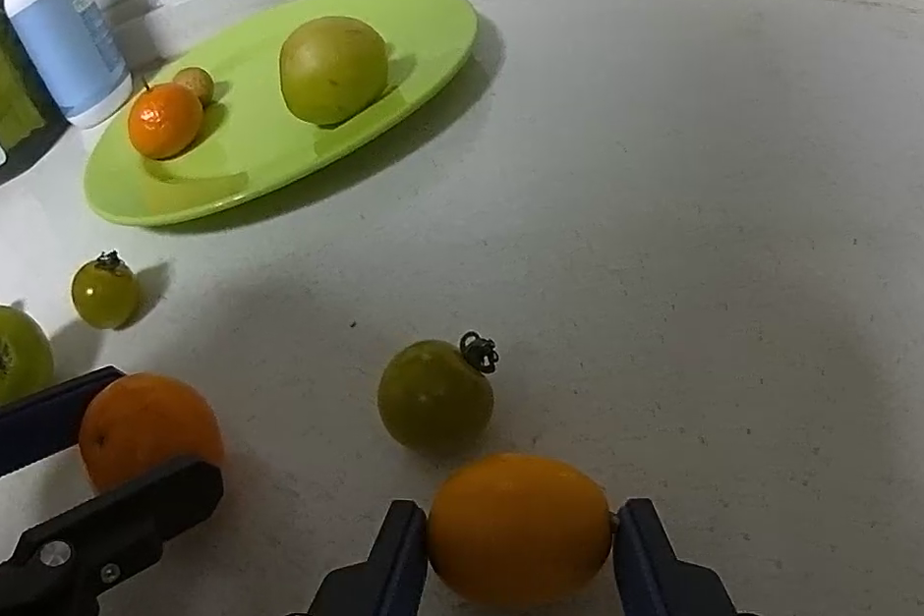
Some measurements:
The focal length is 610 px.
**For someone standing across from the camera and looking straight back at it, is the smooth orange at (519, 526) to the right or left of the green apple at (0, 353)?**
left

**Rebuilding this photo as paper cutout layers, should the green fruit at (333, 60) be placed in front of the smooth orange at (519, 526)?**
no

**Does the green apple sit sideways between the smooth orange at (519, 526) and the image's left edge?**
yes

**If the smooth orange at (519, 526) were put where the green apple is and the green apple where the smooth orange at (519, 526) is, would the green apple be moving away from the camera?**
no

